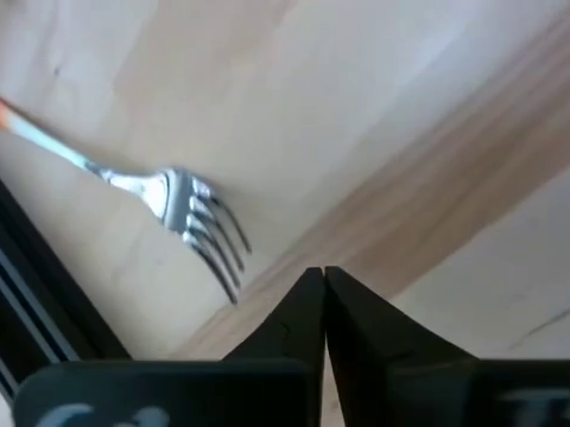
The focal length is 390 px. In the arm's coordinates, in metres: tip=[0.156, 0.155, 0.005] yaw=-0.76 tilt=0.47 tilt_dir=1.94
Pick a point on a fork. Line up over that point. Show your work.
Fork: at (177, 195)
Where the gripper would land: (341, 266)
Gap right in the image ≈ -0.066 m
Gap up in the image ≈ 0.021 m
Image right, in the arm's axes = (cos(yaw), sin(yaw)) = (cos(-0.76), sin(-0.76)) = (0.725, -0.689)
Image up, in the arm's axes = (-sin(yaw), cos(yaw)) = (0.689, 0.725)
Move = gap right × image right + gap up × image up = -0.066 × (0.725, -0.689) + 0.021 × (0.689, 0.725) = (-0.033, 0.061) m
New position = tip + move = (0.156, 0.155) + (-0.033, 0.061) = (0.123, 0.216) m
Length of the move = √((-0.033)² + 0.061²) = 0.069 m
Already lined up (within 0.02 m)? 0.069 ≥ 0.02, so no
